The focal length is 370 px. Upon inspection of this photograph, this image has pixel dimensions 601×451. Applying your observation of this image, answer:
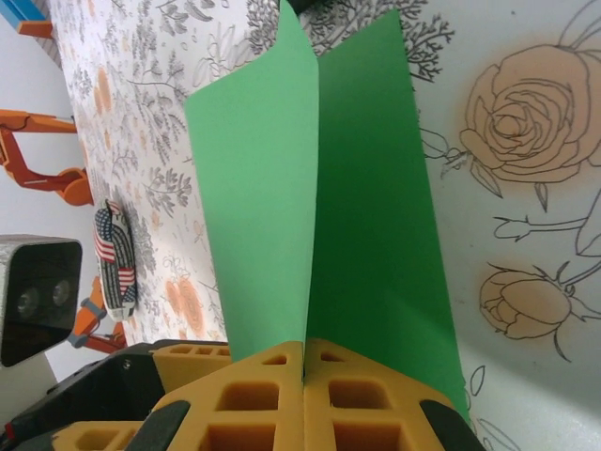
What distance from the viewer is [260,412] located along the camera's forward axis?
6.1 cm

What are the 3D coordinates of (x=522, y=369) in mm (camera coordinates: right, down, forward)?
(51, 33, 84)

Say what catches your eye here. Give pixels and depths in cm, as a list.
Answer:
- sheet (357,188): 10.7 cm

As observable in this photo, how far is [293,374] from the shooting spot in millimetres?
73

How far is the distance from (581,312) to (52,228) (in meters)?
0.685

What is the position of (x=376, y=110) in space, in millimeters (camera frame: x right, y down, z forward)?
(20, -30, 98)

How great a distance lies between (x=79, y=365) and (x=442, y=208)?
2.402 feet

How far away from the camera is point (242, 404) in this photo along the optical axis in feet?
0.243

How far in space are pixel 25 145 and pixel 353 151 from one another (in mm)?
630

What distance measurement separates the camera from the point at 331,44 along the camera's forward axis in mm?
108

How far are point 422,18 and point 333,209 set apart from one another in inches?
2.16

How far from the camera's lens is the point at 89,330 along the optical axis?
639 mm

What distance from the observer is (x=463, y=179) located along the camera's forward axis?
0.086 metres

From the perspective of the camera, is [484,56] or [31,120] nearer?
[484,56]

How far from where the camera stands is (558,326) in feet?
0.251

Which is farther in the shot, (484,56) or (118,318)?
(118,318)

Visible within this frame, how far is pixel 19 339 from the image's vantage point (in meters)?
0.132

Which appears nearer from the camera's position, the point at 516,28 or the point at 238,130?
the point at 516,28
